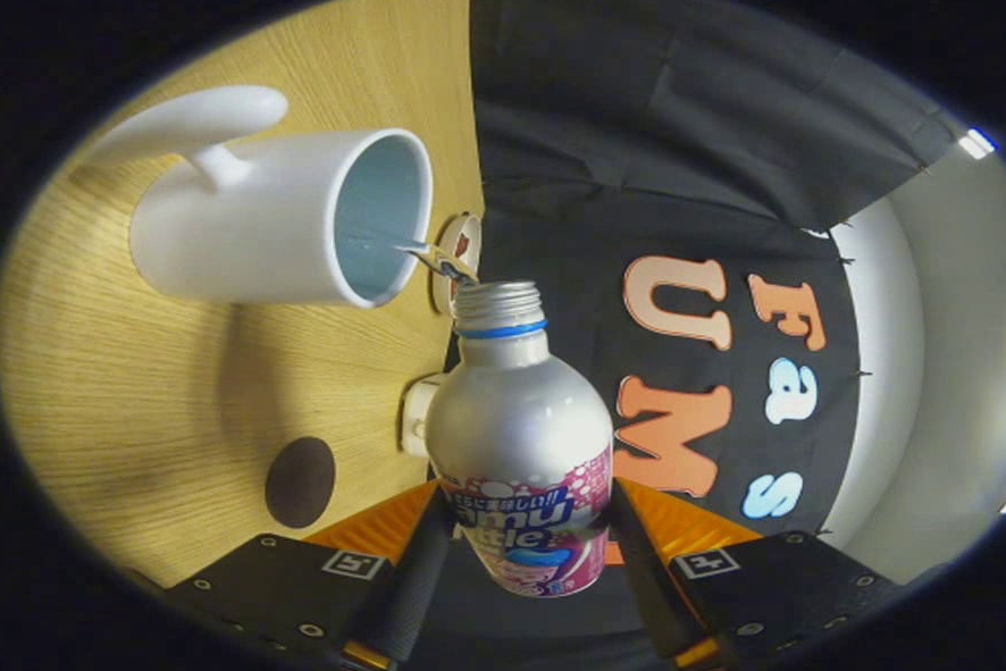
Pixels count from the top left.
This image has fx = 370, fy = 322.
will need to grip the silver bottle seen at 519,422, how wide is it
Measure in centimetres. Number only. 6.0
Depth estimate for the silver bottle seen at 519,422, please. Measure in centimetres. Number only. 10.5
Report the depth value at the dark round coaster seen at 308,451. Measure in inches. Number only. 10.1
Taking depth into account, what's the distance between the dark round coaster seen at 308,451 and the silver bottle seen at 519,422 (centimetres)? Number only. 23.9
